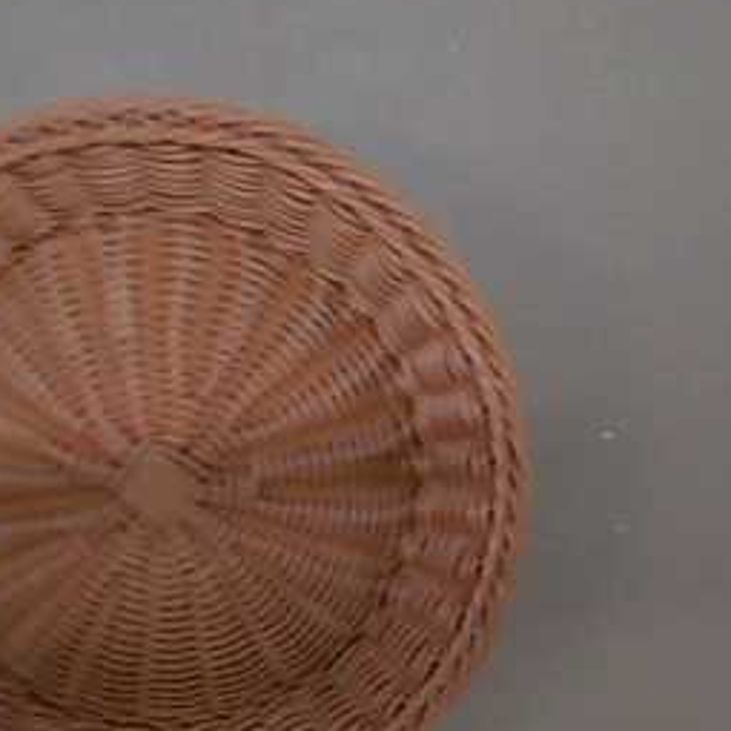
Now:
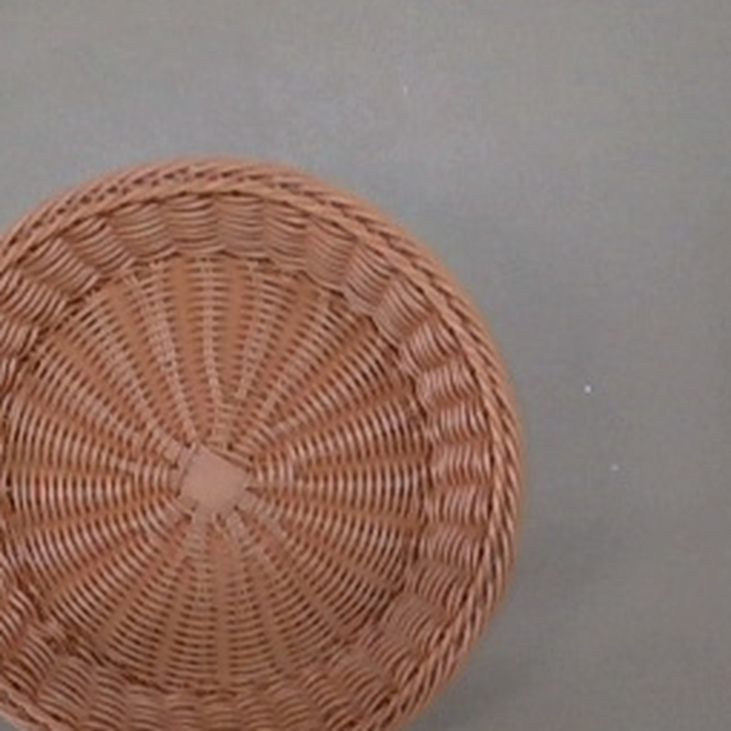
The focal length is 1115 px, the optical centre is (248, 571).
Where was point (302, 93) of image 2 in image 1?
[330, 32]
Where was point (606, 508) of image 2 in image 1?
[604, 574]
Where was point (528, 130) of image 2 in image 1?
[591, 121]
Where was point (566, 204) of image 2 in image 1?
[619, 218]
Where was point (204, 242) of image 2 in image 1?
[187, 200]
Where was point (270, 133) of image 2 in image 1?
[285, 76]
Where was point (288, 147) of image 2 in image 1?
[303, 97]
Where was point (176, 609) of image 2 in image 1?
[97, 626]
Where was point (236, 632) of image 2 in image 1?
[164, 661]
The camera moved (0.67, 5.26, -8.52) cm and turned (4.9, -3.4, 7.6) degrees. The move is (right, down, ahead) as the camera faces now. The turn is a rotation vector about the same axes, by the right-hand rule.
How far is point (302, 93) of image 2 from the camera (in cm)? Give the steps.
In image 1: (330, 32)
Lens distortion: small
With the camera's turn undone = (330, 32) rotated by (-4.9, 3.4, -7.6) degrees = (329, 133)
Parallax in y = 133 - 93 = 40 px
Pixels from centre = 133 - 571 = -438 px
Depth = (focal length * move down - pixels from centre * move ahead) / parallax = (1115 * 5.26 - (-438) * (-8.52)) / 40 = (5864.9 - 3731.76) / 40 = 2133.14 / 40 = 53.3 cm
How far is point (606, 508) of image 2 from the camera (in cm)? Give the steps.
In image 1: (604, 574)
Lens distortion: small
With the camera's turn undone = (604, 574) rotated by (-4.9, 3.4, -7.6) degrees = (683, 618)
Parallax in y = 618 - 508 = 110 px
Pixels from centre = 618 - 571 = 47 px
Depth = (focal length * move down - pixels from centre * move ahead) / parallax = (1115 * 5.26 - 47 * (-8.52)) / 110 = (5864.9 - (-400.44)) / 110 = 6265.34 / 110 = 57.0 cm
